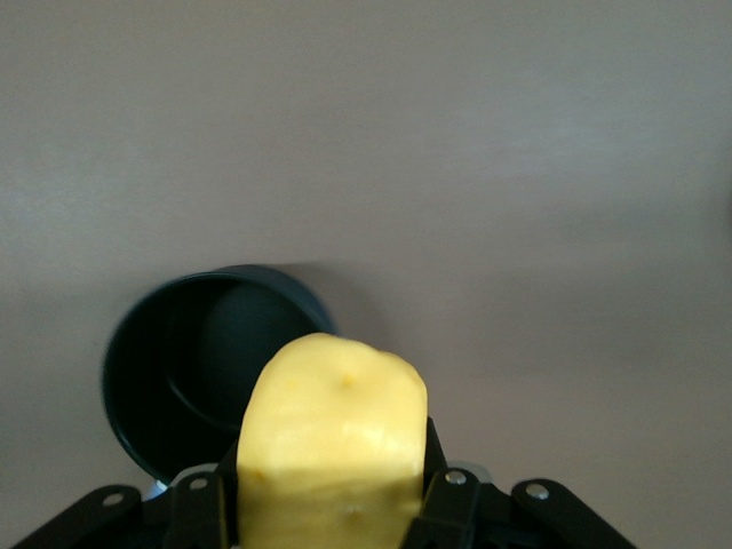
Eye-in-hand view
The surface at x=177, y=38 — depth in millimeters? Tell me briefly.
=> The surface at x=177, y=38 sits about 351 millimetres away.
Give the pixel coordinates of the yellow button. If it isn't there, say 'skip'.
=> skip
